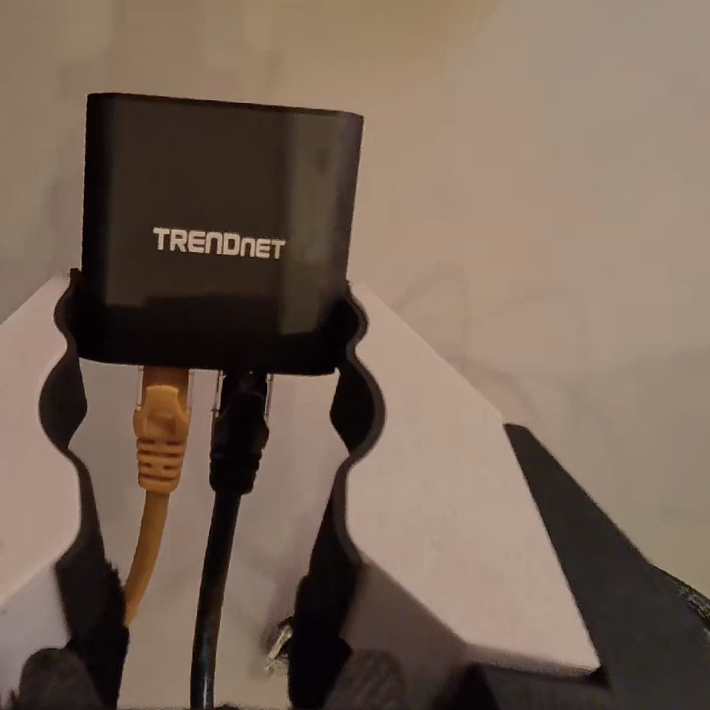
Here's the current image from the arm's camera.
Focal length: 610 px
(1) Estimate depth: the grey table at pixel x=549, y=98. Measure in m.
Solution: Around 0.375 m.
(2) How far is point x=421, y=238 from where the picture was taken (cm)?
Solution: Around 32.0 cm.
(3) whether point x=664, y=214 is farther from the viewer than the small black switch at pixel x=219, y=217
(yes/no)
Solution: Yes.
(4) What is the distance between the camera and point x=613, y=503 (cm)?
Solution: Around 32.7 cm.
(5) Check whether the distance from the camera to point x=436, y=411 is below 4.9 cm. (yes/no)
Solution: No.
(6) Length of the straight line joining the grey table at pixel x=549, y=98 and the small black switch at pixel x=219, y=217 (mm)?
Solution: Around 316 mm.
